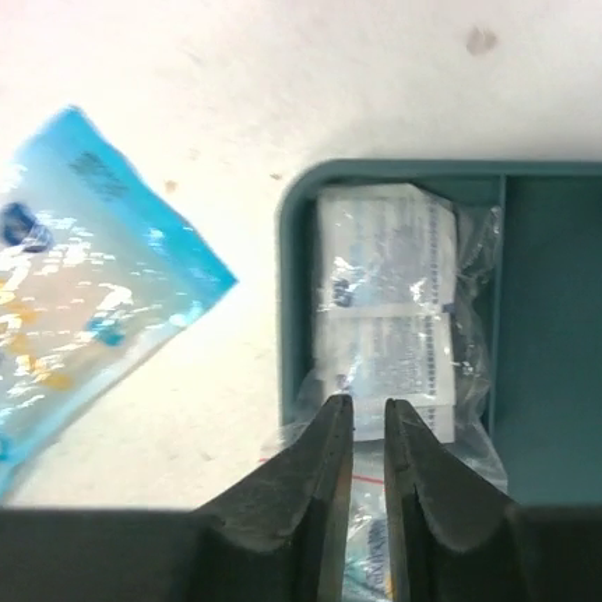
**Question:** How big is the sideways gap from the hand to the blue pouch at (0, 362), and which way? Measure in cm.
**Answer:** Left 14.7cm.

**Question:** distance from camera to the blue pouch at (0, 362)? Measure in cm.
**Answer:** 23.9cm.

